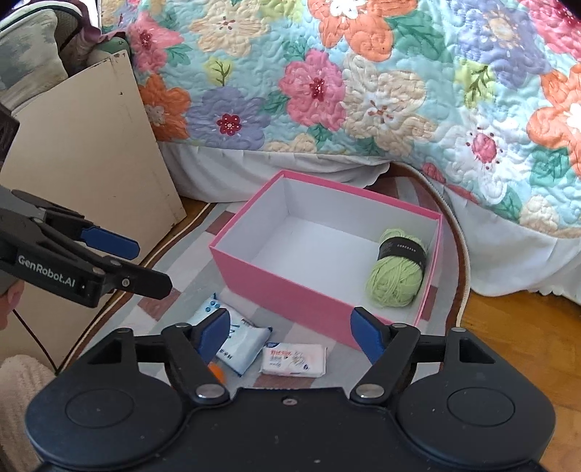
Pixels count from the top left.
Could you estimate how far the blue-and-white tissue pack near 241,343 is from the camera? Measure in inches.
14.1 in.
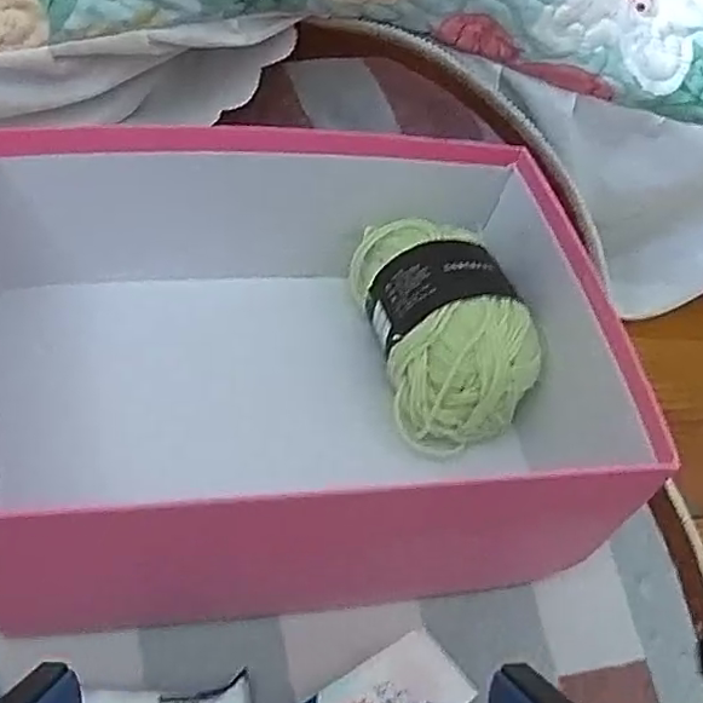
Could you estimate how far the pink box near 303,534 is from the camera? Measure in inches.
13.1 in.
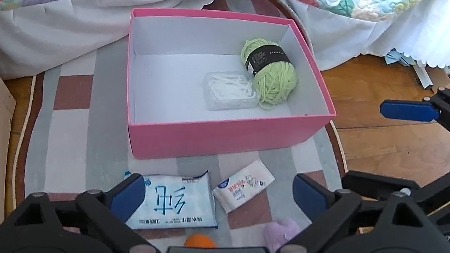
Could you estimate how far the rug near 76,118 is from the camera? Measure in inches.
14.3 in.
